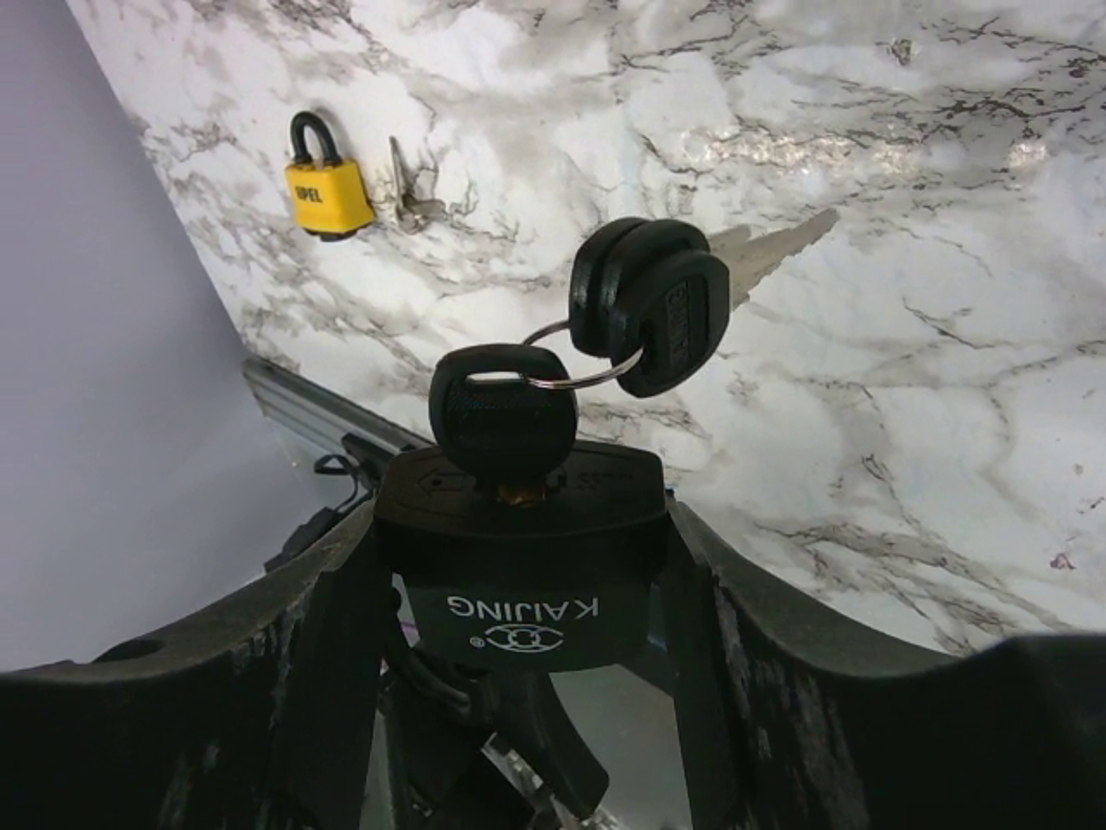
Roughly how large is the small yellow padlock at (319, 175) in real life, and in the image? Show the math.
True size ≈ 7.0 cm
Opposite edges: (298, 112), (341, 237)
Size in the image = sqrt((341 - 298)^2 + (237 - 112)^2) = 132 px
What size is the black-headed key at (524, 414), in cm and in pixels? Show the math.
True size ≈ 2.7 cm
Opposite edges: (431, 414), (576, 414)
Size in the image = 576 - 431 = 145 px
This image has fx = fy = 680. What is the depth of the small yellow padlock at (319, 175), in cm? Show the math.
Distance from the camera = focal length * true size / size in the image = 680 * 7.0 / 132 = 36.1 cm
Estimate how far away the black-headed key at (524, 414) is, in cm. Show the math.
Distance from the camera = focal length * true size / size in the image = 680 * 2.7 / 145 = 12.7 cm
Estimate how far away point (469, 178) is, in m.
0.329
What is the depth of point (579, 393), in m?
0.373
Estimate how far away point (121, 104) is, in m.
0.554
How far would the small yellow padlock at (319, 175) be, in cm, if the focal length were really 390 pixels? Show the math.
Distance from the camera = focal length * true size / size in the image = 390 * 7.0 / 132 = 20.7 cm
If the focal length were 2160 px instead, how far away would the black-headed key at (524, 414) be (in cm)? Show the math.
Distance from the camera = focal length * true size / size in the image = 2160 * 2.7 / 145 = 40.2 cm
